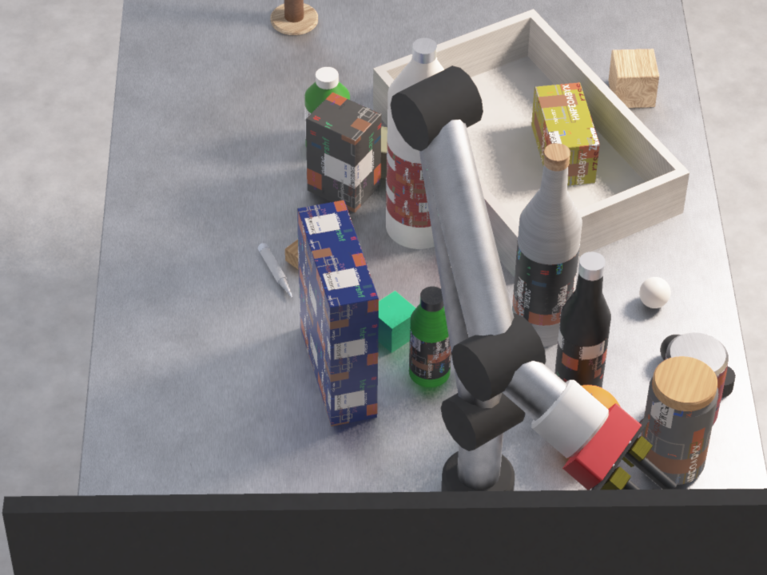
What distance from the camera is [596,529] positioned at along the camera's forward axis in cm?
209.1

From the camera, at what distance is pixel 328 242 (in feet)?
8.38

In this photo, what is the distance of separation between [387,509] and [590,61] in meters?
1.21

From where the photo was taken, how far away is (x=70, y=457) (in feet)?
11.99

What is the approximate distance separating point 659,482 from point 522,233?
19.43 inches

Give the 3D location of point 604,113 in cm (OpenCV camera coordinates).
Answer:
(30.1, -23.8, 296.5)

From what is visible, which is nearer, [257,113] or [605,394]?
[605,394]

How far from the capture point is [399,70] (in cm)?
298.8

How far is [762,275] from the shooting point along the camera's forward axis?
3.96 metres

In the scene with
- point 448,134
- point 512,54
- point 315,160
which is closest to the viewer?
point 448,134

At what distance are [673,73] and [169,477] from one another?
0.99 metres

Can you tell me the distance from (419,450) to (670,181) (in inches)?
20.42

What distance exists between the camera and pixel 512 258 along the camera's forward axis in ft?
9.18

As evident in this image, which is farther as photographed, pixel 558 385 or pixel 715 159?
pixel 715 159

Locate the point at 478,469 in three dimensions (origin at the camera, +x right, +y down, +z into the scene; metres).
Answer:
(0.110, 0.209, 2.505)

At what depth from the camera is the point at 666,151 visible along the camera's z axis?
2.87m

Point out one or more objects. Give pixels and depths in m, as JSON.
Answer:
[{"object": "bottle", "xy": [585, 327], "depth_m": 2.559}]

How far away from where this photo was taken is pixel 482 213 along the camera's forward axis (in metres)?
2.21
